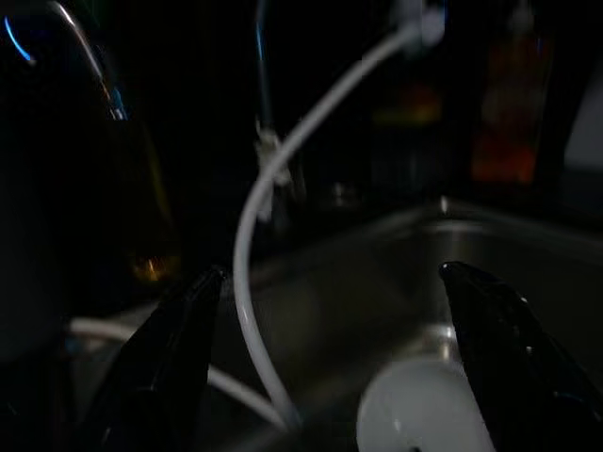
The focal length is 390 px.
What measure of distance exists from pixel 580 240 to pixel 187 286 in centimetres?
48.5

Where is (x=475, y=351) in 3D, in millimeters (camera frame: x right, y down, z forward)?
(38, 28, 85)

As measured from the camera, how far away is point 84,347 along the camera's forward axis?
332mm

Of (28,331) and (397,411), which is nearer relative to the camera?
(28,331)

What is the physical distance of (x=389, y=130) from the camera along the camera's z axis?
550 mm

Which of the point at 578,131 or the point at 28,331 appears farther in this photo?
the point at 578,131

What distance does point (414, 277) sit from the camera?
0.534 metres

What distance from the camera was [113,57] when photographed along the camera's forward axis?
1.050 ft

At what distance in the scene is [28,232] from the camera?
0.932ft

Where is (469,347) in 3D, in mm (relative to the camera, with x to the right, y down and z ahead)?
(38, 29, 89)

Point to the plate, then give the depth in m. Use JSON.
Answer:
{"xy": [424, 411], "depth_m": 0.445}

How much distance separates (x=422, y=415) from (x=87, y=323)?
0.369 metres

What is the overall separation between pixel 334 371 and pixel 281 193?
0.246 meters

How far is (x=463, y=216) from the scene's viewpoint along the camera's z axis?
1.790 ft

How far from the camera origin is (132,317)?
1.154 feet

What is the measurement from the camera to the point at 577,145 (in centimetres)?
62.7
